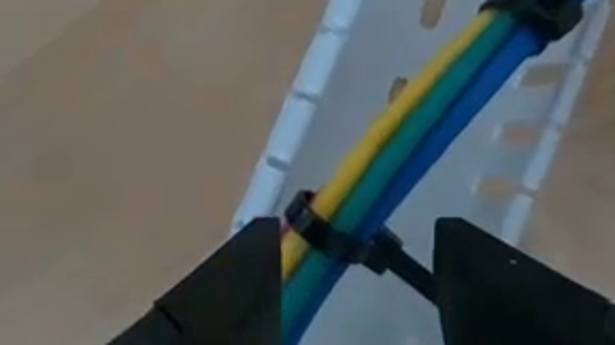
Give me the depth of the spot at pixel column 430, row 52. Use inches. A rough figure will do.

7 inches.

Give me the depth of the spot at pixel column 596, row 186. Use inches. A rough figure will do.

7 inches.

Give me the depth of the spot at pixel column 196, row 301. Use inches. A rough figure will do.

3 inches.

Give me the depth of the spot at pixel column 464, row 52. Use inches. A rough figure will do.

5 inches.

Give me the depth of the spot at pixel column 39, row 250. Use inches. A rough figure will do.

7 inches.

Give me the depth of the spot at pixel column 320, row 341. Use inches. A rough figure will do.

7 inches.

